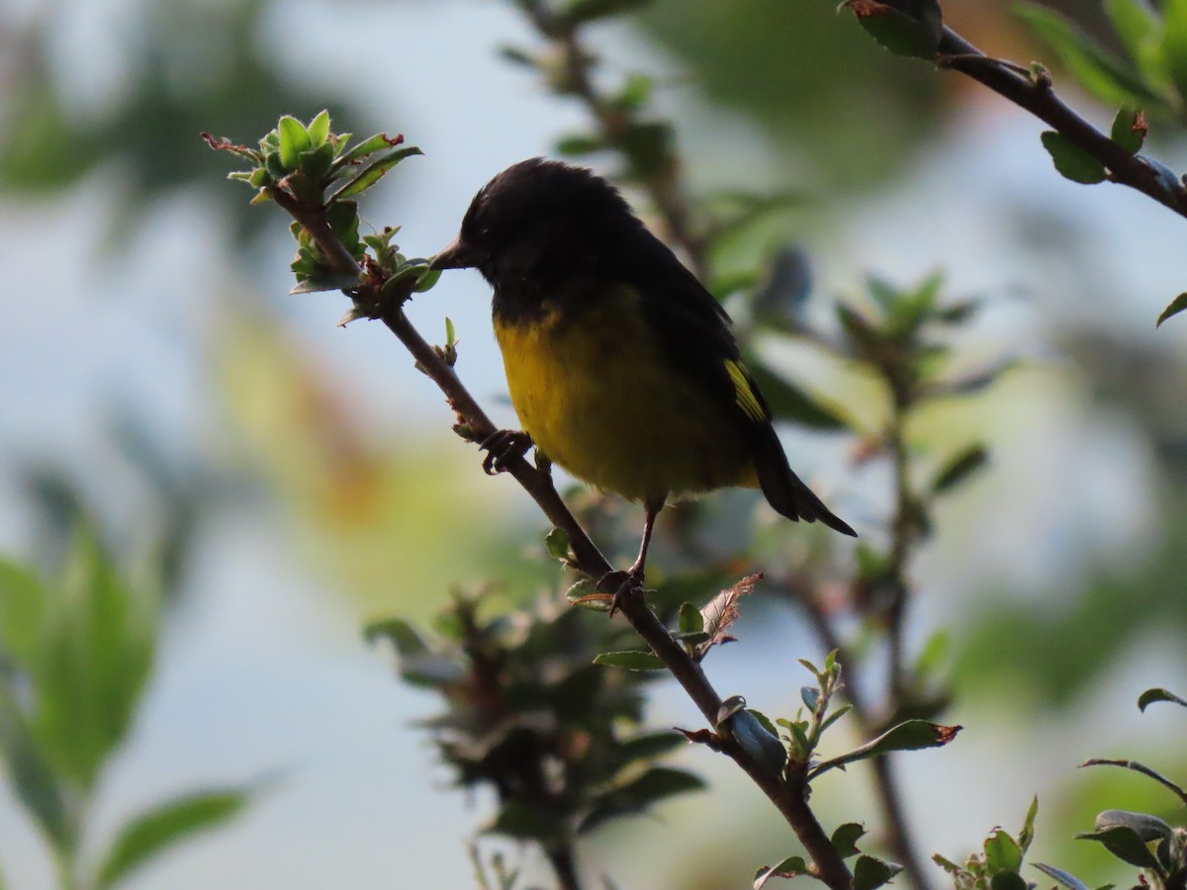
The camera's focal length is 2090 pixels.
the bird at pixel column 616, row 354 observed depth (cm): 26
